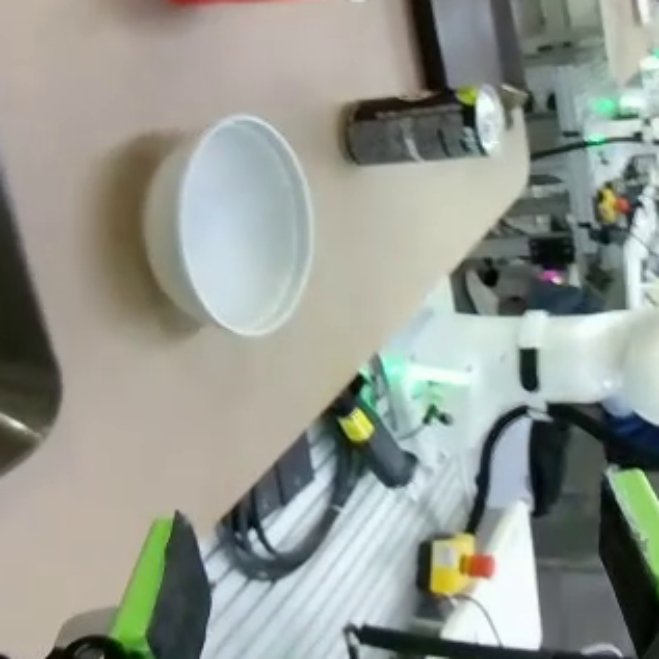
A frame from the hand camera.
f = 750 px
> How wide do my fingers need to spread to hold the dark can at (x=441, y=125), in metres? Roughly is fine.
0.05
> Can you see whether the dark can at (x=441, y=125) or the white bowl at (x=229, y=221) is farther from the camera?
dark can
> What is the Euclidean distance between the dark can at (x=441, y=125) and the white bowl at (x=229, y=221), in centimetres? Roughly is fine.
18
